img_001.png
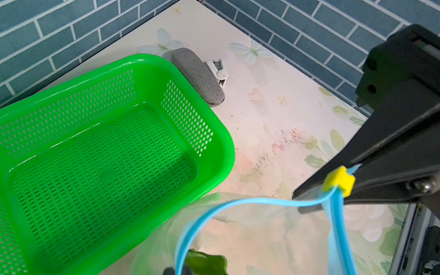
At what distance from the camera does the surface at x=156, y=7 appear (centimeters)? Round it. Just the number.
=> 62
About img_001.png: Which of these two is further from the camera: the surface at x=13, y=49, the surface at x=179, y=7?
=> surface at x=179, y=7
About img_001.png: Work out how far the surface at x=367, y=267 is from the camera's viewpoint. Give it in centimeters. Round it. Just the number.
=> 48
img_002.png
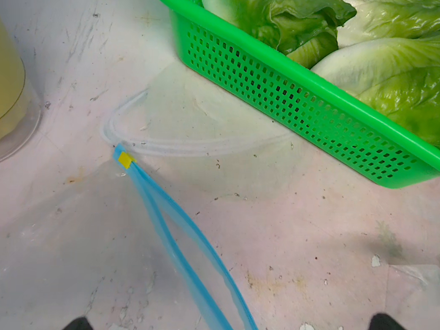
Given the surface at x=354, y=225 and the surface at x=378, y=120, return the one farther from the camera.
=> surface at x=354, y=225
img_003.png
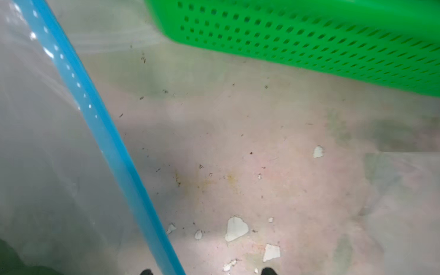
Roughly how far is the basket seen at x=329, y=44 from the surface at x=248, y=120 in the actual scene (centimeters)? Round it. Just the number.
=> 7
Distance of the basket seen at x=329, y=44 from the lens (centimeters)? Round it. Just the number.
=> 15
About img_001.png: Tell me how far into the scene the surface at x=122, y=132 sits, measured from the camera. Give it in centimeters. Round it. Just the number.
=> 44
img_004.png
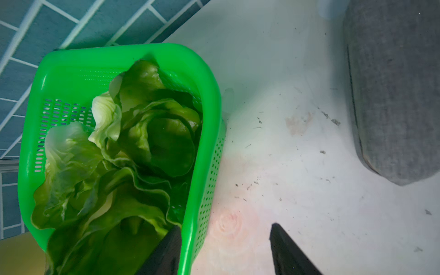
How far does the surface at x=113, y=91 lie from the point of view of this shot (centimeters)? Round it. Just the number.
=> 13
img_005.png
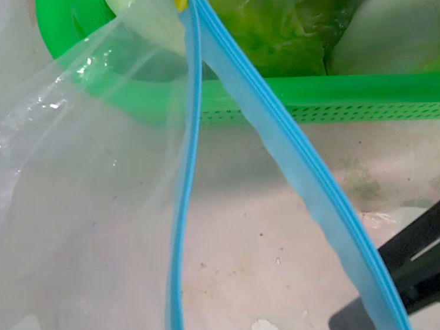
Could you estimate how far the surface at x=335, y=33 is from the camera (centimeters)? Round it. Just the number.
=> 23
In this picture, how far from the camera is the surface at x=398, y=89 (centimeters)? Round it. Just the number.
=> 21
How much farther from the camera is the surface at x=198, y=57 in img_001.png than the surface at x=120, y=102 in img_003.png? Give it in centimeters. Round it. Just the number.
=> 38
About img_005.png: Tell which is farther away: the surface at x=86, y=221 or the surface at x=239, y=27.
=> surface at x=86, y=221
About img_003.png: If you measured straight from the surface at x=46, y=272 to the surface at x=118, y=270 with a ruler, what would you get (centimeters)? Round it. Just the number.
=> 5
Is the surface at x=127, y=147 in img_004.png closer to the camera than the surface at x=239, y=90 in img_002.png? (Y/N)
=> Y
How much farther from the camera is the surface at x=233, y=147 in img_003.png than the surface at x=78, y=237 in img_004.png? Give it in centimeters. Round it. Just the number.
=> 6
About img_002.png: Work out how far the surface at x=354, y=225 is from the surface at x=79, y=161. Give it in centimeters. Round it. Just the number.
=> 27
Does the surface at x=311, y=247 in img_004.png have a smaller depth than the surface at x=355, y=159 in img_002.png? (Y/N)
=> Y
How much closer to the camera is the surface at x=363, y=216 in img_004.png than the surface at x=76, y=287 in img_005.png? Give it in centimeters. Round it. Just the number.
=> 10
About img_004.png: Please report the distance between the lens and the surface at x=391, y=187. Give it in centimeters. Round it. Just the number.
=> 14
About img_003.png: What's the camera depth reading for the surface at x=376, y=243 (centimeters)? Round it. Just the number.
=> 17
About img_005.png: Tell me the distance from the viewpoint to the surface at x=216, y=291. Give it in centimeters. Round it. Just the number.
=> 26
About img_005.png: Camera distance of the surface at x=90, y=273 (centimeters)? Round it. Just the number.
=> 25
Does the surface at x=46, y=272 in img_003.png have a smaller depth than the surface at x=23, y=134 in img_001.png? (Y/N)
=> Y
